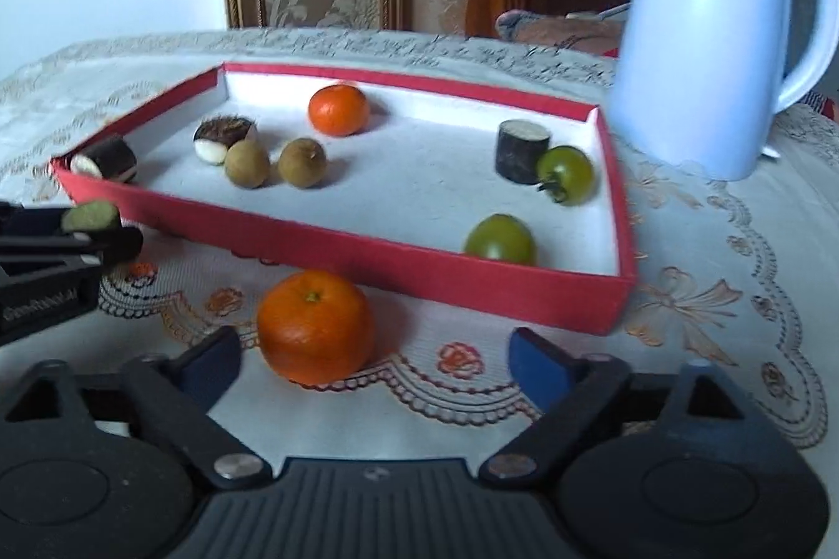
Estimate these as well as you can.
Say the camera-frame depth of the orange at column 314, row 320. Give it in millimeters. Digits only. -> 152
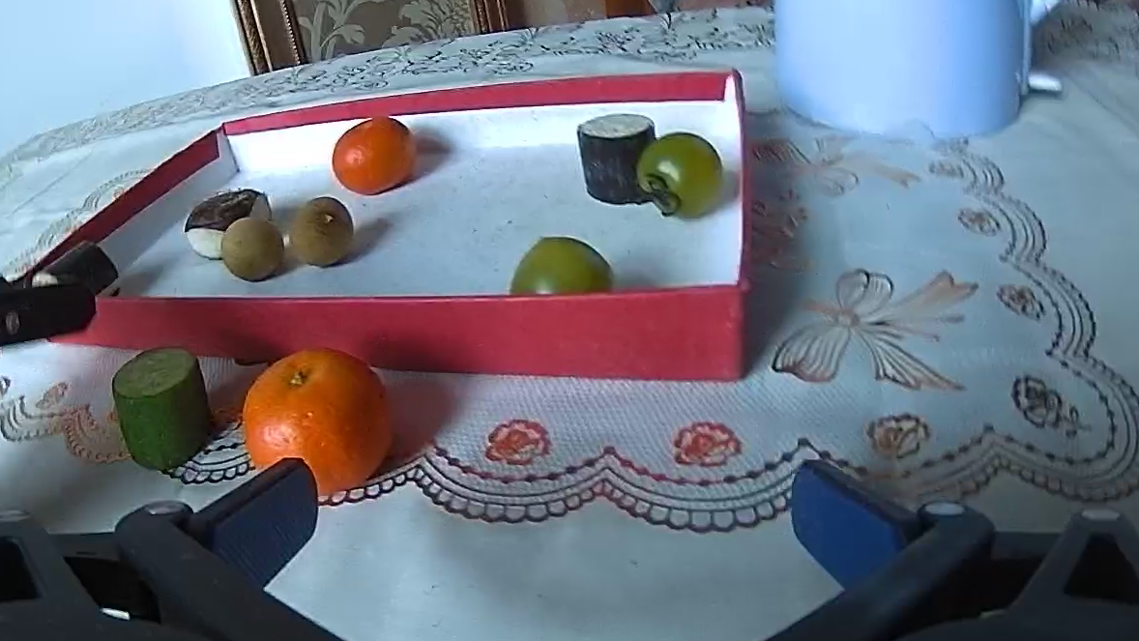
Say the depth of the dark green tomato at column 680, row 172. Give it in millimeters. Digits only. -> 274
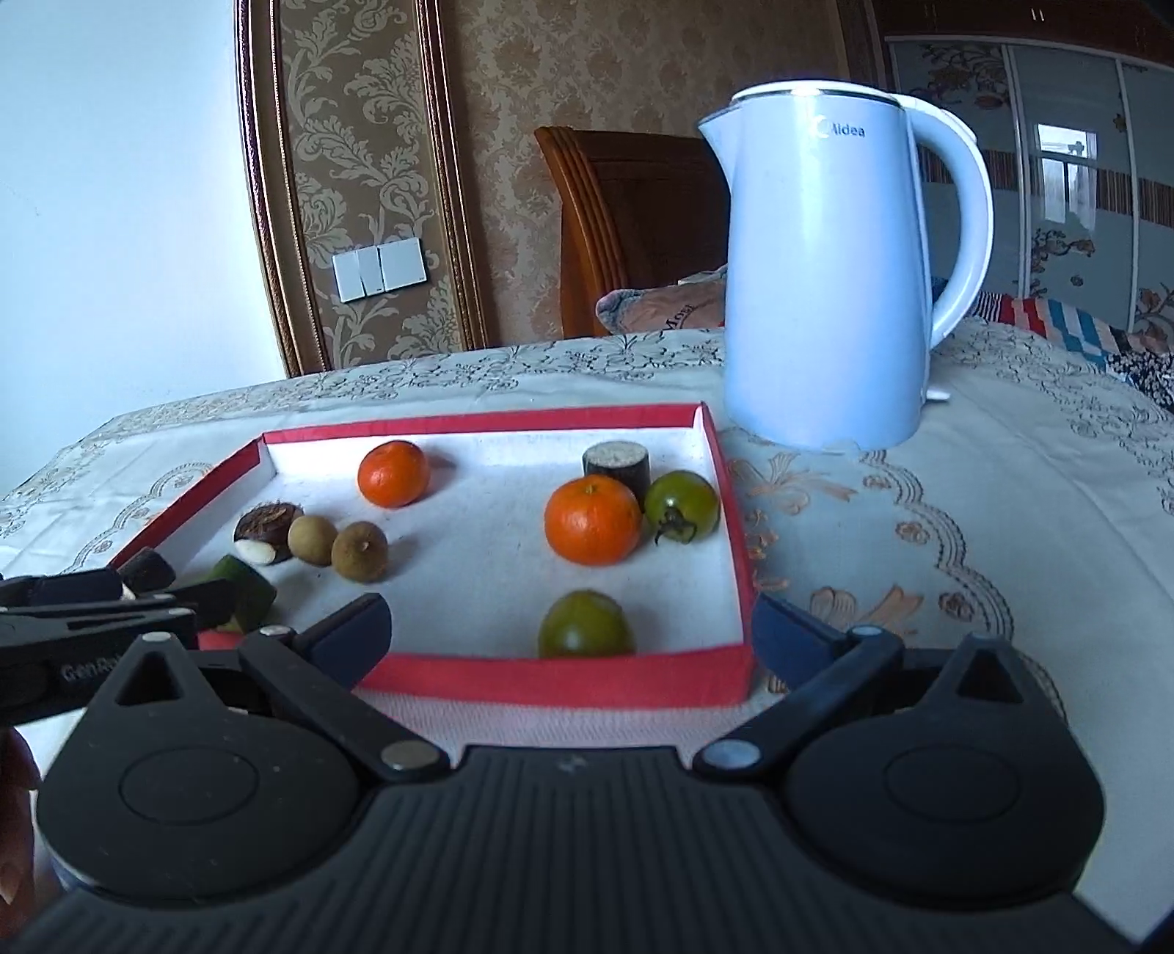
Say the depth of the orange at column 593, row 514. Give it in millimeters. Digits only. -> 232
